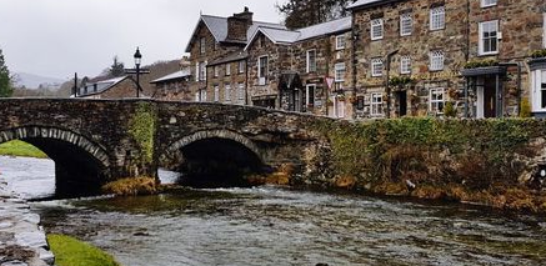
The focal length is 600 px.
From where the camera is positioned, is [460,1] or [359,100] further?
[359,100]

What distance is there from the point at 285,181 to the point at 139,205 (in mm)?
8826

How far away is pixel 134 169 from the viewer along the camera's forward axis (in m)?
24.1

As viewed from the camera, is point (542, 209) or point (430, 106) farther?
point (430, 106)

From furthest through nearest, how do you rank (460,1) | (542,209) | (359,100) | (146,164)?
(359,100) > (460,1) > (146,164) > (542,209)

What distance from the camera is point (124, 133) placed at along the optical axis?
23.9 m

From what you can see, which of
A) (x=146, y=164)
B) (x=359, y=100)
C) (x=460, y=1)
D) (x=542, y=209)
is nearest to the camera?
(x=542, y=209)

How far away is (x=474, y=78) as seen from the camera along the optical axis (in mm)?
28176

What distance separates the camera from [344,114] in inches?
1424

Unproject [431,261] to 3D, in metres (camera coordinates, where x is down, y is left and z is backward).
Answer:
(2.59, -3.19, -12.04)

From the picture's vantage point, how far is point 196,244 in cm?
1372

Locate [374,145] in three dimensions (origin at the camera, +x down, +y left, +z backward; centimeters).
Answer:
(51, -416, -2465)

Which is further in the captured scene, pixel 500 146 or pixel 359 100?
pixel 359 100

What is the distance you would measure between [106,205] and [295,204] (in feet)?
20.3

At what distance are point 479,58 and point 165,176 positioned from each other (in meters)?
16.6

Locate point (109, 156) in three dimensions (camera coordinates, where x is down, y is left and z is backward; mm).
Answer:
(913, 6312, -23663)

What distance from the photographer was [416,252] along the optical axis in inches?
506

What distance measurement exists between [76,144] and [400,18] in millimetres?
17937

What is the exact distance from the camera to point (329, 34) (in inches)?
1472

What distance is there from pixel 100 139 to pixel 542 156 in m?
16.0

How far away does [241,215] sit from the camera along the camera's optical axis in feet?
58.9

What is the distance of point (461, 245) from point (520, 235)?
2.26m

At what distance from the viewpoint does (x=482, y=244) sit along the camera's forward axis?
13784 millimetres
